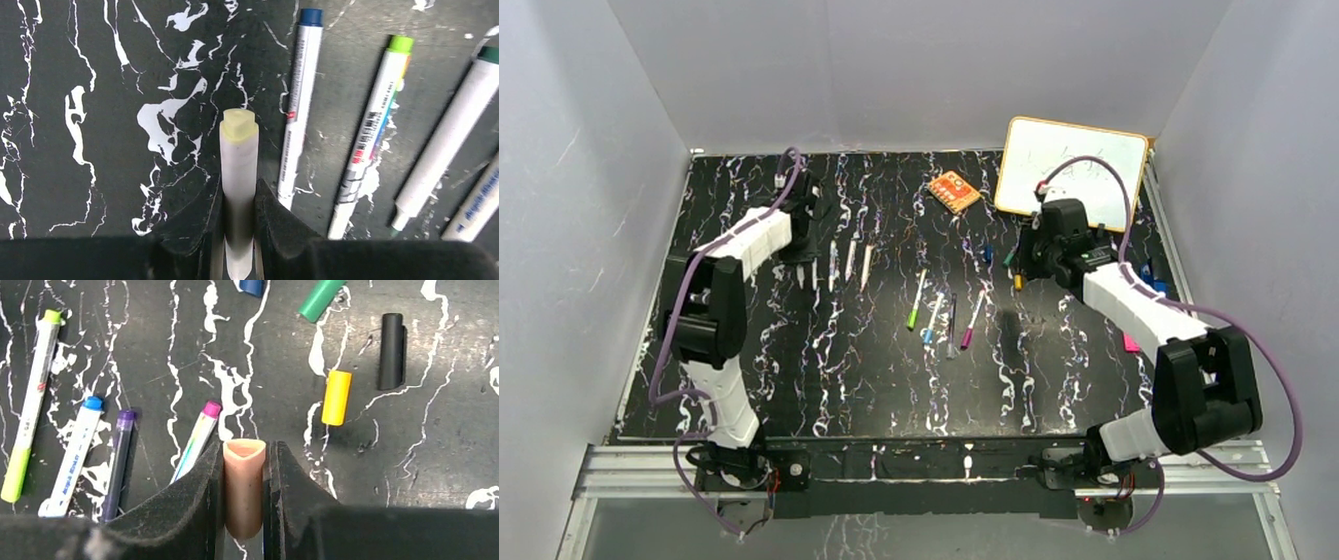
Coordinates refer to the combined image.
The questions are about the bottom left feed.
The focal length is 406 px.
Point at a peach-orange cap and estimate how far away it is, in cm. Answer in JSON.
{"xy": [244, 496], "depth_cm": 12.5}
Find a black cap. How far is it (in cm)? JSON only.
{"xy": [391, 350], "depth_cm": 21.7}
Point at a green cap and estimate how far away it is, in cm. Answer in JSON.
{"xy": [322, 293], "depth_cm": 22.3}
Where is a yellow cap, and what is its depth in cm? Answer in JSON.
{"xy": [336, 396], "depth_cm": 22.6}
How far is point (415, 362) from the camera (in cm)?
22.4
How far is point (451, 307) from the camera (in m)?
0.217
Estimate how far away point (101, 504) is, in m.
0.283
